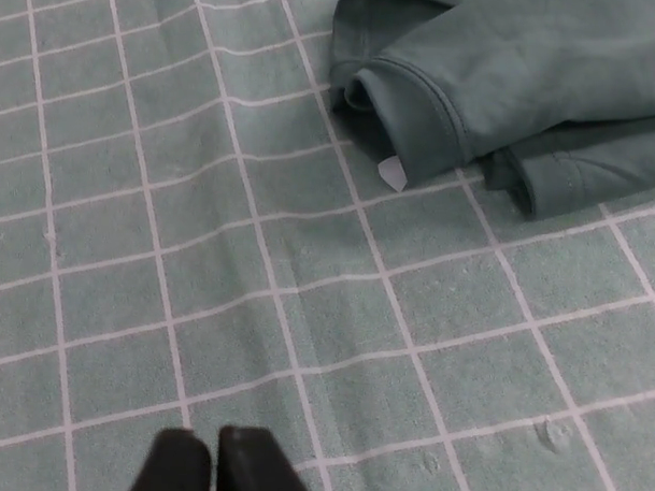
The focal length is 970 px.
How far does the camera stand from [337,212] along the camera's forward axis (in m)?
0.443

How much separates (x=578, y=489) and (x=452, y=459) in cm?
4.4

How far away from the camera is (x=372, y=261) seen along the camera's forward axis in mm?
426

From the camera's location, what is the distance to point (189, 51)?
511 millimetres

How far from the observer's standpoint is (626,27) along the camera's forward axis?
45.8 centimetres

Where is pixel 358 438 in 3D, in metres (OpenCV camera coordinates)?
(0.012, 0.074, 0.374)

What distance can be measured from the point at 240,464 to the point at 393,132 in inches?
12.76

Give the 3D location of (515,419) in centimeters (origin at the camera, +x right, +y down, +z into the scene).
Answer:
(7.0, 6.6, 37.8)

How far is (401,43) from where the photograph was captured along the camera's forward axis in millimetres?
469

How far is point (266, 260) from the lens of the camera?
425 millimetres

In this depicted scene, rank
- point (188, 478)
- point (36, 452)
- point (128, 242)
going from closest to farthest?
point (188, 478), point (36, 452), point (128, 242)

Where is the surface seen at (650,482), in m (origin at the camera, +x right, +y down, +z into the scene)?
(0.112, 0.084, 0.361)

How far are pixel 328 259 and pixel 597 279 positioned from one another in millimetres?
109

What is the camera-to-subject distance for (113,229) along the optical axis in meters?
0.444

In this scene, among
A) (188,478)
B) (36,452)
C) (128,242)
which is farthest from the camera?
(128,242)

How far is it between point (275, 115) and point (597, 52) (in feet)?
0.484

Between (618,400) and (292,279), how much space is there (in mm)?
135

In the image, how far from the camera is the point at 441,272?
0.420 metres

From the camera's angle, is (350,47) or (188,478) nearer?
(188,478)

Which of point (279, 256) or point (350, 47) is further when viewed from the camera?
point (350, 47)

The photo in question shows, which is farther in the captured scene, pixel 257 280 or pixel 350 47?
pixel 350 47

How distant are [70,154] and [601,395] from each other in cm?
26.8

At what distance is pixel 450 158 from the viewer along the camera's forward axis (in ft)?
1.376
